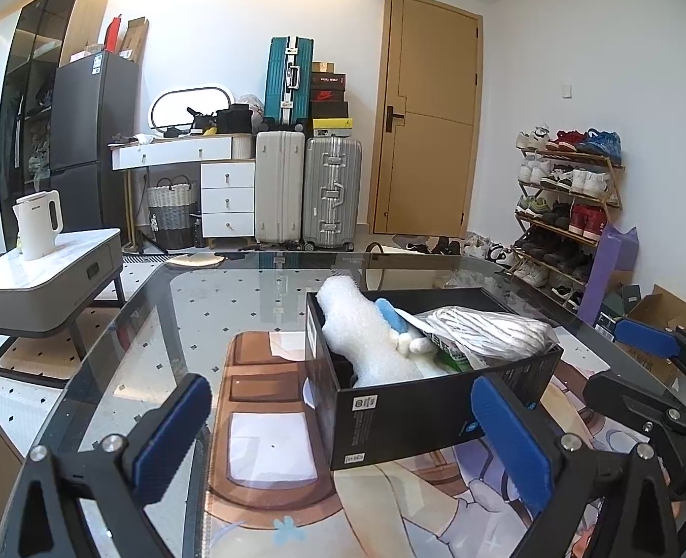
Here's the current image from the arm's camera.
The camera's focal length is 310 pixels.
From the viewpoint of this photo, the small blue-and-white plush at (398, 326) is 21 centimeters away.
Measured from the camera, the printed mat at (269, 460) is 18 centimeters away.
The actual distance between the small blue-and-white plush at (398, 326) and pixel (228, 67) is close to 241 centimeters.
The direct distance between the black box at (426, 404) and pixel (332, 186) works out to 179 centimeters.
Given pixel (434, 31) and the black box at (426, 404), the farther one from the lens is pixel (434, 31).
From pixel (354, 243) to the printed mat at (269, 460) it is 211 centimeters.
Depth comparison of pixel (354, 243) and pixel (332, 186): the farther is pixel (354, 243).
